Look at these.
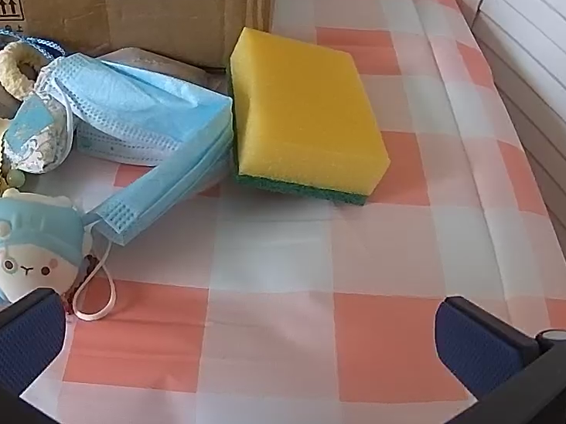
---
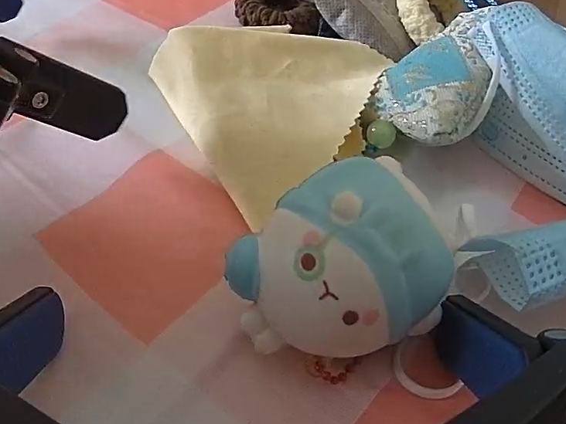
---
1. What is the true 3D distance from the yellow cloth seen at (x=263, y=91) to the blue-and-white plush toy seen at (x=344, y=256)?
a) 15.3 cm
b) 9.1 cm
b)
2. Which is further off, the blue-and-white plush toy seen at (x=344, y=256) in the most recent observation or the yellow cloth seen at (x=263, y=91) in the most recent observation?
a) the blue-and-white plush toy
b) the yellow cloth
b)
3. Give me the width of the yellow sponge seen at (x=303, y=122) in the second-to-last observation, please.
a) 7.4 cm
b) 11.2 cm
a)
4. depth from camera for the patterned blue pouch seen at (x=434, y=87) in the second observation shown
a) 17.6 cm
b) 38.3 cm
a)
